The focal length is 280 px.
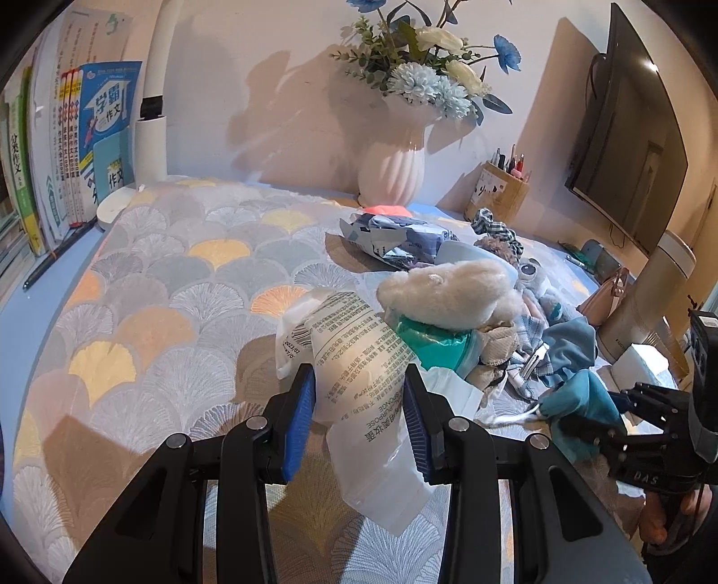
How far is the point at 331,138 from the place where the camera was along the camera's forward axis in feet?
1.209

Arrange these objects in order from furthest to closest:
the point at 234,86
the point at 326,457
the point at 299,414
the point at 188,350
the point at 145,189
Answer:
the point at 234,86, the point at 145,189, the point at 188,350, the point at 326,457, the point at 299,414

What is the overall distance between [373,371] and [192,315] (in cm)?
13.1

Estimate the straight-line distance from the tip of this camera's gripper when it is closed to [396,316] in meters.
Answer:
0.047

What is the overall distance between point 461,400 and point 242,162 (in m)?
0.418

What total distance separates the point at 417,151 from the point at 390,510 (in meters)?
0.373

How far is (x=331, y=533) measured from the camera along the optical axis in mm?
93

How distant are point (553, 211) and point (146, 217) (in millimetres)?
809

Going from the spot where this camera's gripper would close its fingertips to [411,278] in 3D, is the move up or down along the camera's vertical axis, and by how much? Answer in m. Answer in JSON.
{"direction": "up", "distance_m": 0.046}

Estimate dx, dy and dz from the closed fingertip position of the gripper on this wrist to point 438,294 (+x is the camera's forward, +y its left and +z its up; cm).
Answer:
(0.7, -4.3, 3.7)

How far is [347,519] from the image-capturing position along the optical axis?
0.329 ft

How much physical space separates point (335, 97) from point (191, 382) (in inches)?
15.65

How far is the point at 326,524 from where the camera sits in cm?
9.7

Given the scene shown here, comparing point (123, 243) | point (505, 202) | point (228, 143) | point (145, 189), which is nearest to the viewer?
point (123, 243)

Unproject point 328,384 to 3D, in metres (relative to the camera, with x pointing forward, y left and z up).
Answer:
(0.115, 0.012, -0.036)

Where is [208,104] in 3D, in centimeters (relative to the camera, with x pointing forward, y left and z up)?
(28.1, 21.3, 28.1)

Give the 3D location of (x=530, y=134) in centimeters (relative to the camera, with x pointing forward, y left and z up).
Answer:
(39.8, -35.1, 33.4)

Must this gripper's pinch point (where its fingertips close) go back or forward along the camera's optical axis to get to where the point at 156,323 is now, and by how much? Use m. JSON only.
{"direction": "forward", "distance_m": 0.020}

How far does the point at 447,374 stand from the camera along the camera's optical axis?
13.5 centimetres

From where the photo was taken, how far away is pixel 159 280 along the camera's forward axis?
0.178m

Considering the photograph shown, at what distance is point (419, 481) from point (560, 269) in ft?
1.679

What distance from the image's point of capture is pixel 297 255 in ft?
0.805

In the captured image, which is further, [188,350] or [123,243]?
[123,243]

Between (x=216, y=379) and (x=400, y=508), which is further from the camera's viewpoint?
(x=216, y=379)

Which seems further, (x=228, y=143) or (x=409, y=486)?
(x=228, y=143)

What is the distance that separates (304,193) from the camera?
0.377 metres

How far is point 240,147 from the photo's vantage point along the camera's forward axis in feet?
1.127
